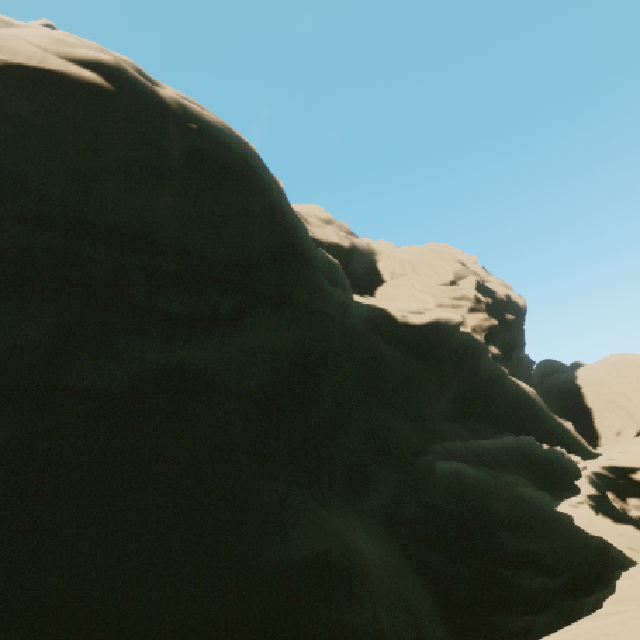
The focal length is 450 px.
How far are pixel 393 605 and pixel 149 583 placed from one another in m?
10.8

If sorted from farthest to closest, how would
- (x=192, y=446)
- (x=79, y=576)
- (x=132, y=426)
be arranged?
(x=192, y=446) → (x=132, y=426) → (x=79, y=576)

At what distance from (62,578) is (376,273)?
5515cm

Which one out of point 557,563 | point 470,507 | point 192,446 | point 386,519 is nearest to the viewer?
point 192,446

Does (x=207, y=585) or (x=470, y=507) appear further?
(x=470, y=507)

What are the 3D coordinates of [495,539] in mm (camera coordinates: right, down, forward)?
(8426, 10425, 23164)

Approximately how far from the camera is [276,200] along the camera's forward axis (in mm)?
30749

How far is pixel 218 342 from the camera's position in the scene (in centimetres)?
2374

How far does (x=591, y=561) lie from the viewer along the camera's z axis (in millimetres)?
23503

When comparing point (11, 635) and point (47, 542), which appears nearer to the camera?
point (11, 635)

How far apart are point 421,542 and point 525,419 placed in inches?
959

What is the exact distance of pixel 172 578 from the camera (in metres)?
15.9

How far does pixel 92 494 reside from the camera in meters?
16.0

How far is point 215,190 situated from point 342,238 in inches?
1567

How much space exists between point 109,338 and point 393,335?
25417mm

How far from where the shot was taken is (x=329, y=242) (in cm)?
6230

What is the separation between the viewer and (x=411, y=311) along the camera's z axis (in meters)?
41.4

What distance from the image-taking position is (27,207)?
61.1 ft

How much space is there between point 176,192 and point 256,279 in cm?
677

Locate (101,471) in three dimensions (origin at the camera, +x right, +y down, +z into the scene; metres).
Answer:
(-8.05, 5.52, 16.88)

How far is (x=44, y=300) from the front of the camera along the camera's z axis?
16.9 metres

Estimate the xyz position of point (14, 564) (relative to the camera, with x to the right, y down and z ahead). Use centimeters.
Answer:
(-934, 740, 1415)

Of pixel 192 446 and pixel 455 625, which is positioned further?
pixel 455 625
